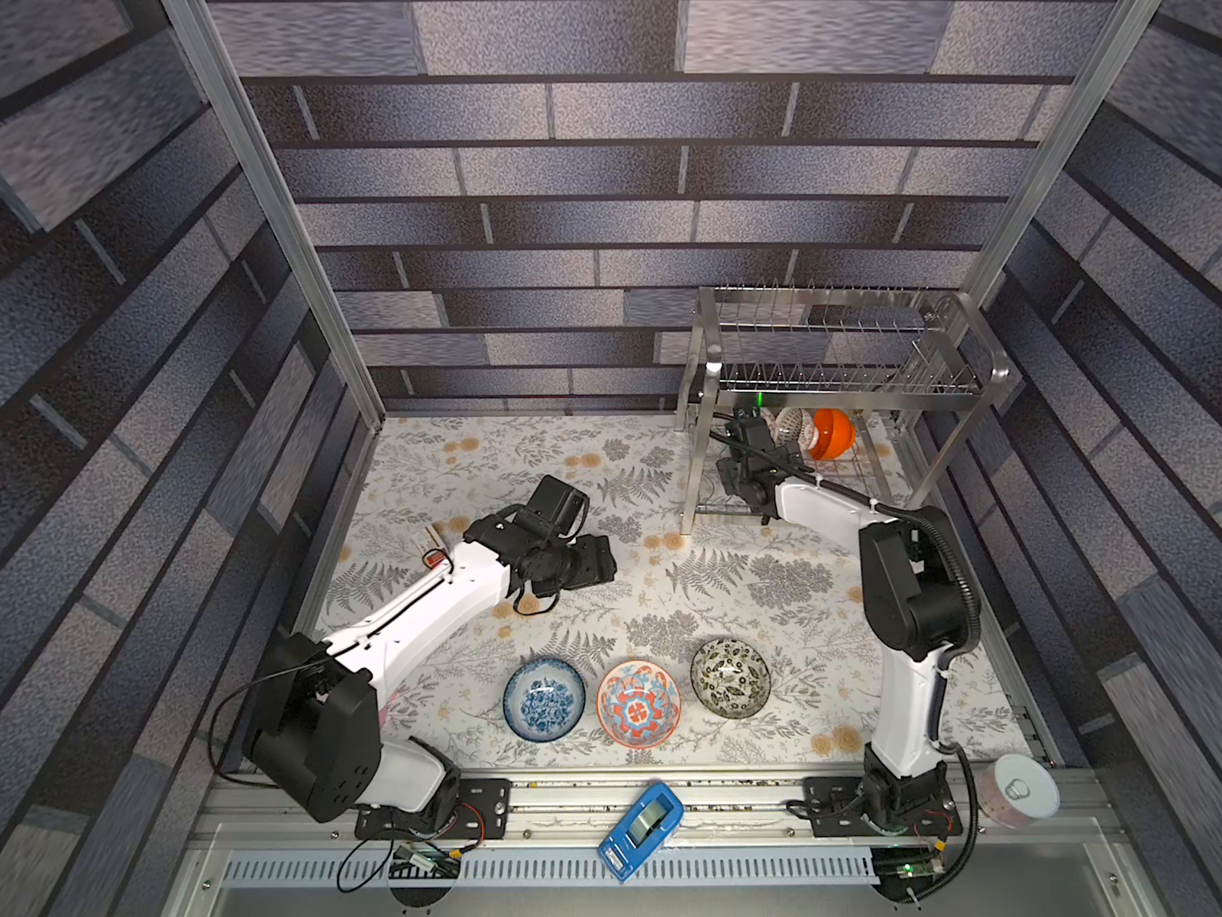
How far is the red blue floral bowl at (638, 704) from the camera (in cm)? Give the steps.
Endpoints: (619, 665), (658, 744)
Real size ≈ 12.2 cm
Apparent size = sqrt((658 - 619)^2 + (744 - 665)^2) = 88 px
Focal length ≈ 550 px
Distance from the camera = focal length * real size / apparent size = 550 * 12.2 / 88 = 76.2 cm
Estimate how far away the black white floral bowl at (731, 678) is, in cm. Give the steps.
Endpoints: (702, 707), (760, 649)
Real size ≈ 12.2 cm
Apparent size = sqrt((760 - 702)^2 + (707 - 649)^2) = 82 px
Distance from the camera = focal length * real size / apparent size = 550 * 12.2 / 82 = 81.8 cm
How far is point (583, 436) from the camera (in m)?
1.202
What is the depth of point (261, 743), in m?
0.445
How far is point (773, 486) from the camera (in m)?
0.737
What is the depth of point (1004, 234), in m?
0.923
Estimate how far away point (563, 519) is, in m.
0.677
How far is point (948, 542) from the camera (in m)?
0.561
